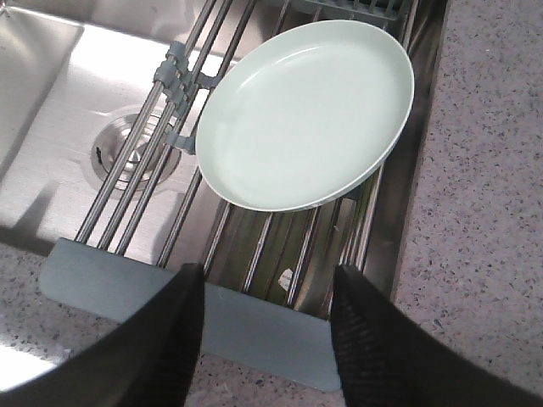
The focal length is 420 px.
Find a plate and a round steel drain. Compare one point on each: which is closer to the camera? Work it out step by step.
Plate: pixel (306, 116), depth ≈ 35.6 cm
Round steel drain: pixel (108, 144), depth ≈ 52.3 cm
Depths: 35.6 < 52.3
Closer: plate
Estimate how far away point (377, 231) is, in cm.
28.6
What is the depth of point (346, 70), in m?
0.36
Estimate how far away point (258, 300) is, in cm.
24.1
